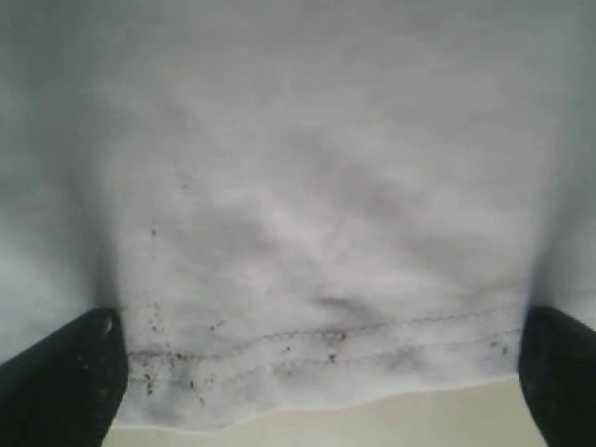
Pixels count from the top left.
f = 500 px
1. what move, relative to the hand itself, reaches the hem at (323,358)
Left 0.1 centimetres / down 0.5 centimetres / forward 0.2 centimetres
